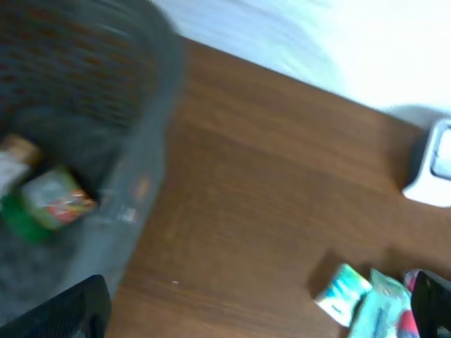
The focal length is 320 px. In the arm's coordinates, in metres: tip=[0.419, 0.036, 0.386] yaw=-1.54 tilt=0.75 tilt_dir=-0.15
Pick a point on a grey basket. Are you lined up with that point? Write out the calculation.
Grey basket: at (77, 55)
Where the gripper would land if lowered vertically: (218, 272)
Offset right in the image ≈ -0.155 m
Offset up in the image ≈ 0.209 m
Image right, in the arm's axes = (cos(yaw), sin(yaw)) = (cos(-1.54), sin(-1.54)) = (0.031, -1.000)
Image up, in the arm's axes = (-sin(yaw), cos(yaw)) = (1.000, 0.031)
Move = offset right × image right + offset up × image up = -0.155 × (0.031, -1.000) + 0.209 × (1.000, 0.031) = (0.204, 0.161) m
Goal = tip + move = (0.419, 0.036) + (0.204, 0.161) = (0.623, 0.197) m
Distance to move = √(0.204² + 0.161²) = 0.260 m
Lined up (within 0.02 m)? 0.260 ≥ 0.02, so no
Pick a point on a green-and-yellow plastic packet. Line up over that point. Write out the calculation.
Green-and-yellow plastic packet: at (338, 300)
Where the gripper would land if lowered vertically: (218, 272)
Offset right in the image ≈ 0.172 m
Offset up in the image ≈ -0.036 m
Image right, in the arm's axes = (cos(yaw), sin(yaw)) = (cos(-1.54), sin(-1.54)) = (0.031, -1.000)
Image up, in the arm's axes = (-sin(yaw), cos(yaw)) = (1.000, 0.031)
Move = offset right × image right + offset up × image up = 0.172 × (0.031, -1.000) + (-0.036) × (1.000, 0.031) = (-0.031, -0.173) m
Goal = tip + move = (0.419, 0.036) + (-0.031, -0.173) = (0.388, -0.137) m
Distance to move = √((-0.031)² + (-0.173)²) = 0.176 m
Lined up to begin with (within 0.02 m)? 0.176 ≥ 0.02, so no
